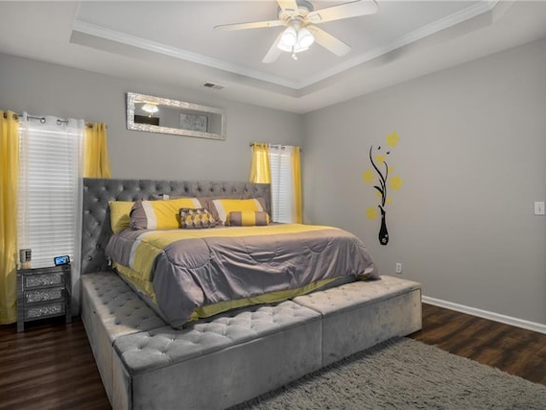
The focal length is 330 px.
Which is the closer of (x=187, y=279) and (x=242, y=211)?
(x=187, y=279)

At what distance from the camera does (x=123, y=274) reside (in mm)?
2996

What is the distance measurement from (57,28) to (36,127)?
1.03m

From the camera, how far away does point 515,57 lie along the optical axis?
3094 mm

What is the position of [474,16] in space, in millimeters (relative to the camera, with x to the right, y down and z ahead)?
(1702, -1589, 2794)

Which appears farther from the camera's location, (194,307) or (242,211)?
(242,211)

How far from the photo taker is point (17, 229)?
3.16m

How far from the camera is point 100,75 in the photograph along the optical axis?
3.71m

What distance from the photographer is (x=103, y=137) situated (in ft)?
12.0

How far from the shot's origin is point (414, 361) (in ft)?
7.82

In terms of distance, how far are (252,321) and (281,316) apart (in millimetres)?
202

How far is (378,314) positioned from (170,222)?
7.14ft

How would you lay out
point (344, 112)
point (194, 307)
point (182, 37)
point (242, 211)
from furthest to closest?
point (344, 112)
point (242, 211)
point (182, 37)
point (194, 307)

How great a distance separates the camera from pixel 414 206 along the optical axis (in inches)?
156

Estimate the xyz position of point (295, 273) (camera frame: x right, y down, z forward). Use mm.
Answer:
(174, 535, 2601)

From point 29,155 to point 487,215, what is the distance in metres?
4.56

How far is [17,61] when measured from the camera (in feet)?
10.7

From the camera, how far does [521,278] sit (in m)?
3.08

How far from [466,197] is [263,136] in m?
2.90

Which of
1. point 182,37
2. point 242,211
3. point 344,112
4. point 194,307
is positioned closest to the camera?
point 194,307

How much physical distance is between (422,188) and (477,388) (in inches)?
90.5

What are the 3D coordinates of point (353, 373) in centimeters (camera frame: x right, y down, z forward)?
(54, 113, 221)

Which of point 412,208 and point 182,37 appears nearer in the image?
point 182,37
